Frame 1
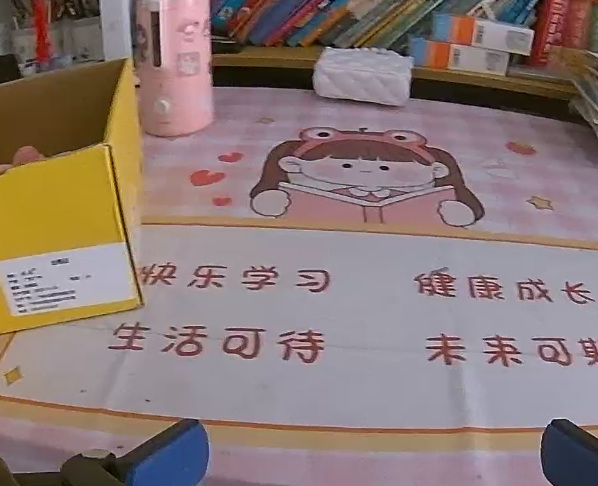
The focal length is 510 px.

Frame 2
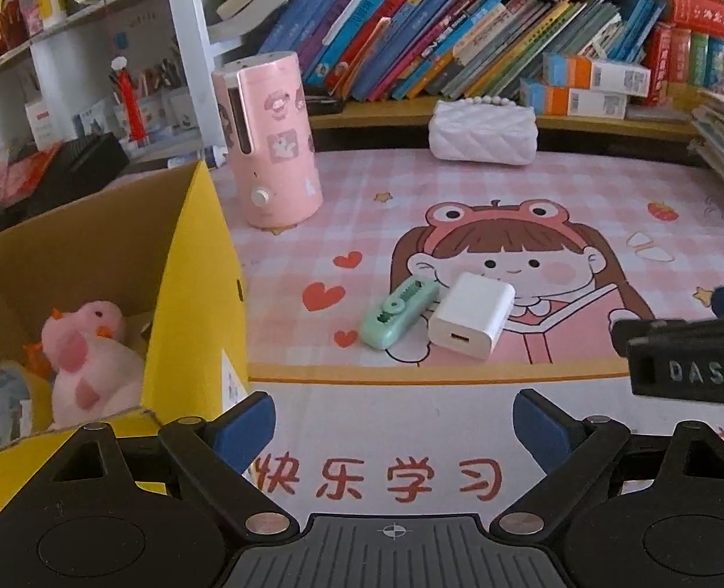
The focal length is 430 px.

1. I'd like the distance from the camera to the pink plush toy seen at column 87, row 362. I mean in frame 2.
Its depth is about 7.9 in.
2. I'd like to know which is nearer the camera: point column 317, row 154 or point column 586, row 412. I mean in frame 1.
Going with point column 586, row 412.
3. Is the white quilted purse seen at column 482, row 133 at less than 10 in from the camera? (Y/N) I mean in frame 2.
N.
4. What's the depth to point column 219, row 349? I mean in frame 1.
Depth: 12.1 in.
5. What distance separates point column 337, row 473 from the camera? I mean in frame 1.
The camera is 9.3 in from point column 337, row 473.
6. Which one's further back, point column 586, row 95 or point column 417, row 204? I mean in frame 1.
Point column 586, row 95 lies farther out.
